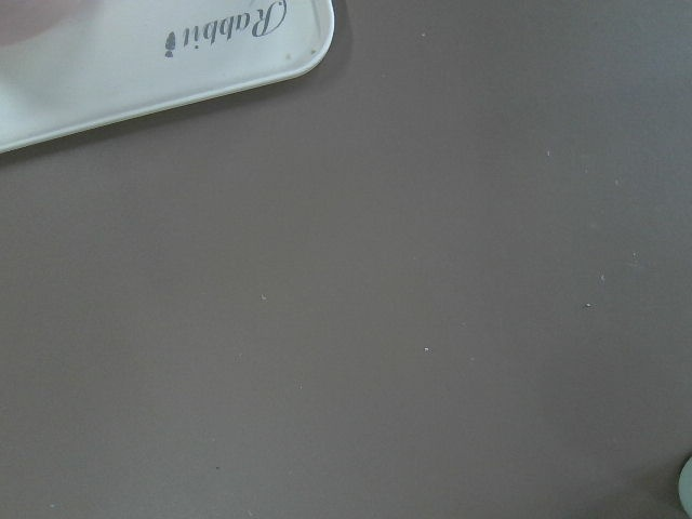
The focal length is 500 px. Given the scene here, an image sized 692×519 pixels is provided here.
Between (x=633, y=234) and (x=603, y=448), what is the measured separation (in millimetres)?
140

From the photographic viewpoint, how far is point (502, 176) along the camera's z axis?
12.85 inches

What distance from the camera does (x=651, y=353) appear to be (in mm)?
323

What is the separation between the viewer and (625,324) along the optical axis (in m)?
0.324

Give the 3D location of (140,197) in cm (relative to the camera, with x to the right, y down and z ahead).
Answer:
(-14.1, -4.4, 34.3)

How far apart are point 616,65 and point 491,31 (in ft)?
0.270

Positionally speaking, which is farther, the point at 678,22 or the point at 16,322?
the point at 16,322

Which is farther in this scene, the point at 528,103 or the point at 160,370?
the point at 160,370

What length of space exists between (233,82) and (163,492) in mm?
283

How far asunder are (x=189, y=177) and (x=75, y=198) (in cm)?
8.2

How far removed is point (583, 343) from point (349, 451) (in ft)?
0.554

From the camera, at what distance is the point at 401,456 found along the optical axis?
1.100 feet

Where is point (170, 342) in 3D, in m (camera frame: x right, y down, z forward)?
(-0.120, 0.055, 0.344)

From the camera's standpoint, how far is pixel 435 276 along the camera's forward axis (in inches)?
13.03

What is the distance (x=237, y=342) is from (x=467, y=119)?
212 millimetres

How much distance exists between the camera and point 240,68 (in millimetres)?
333

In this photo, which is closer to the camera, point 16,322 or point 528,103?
point 528,103

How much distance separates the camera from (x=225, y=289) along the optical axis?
1.117ft

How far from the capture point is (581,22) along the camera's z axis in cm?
32.1

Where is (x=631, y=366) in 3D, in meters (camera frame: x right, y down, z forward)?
(0.184, 0.067, 0.324)

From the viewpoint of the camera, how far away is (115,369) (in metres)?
0.347
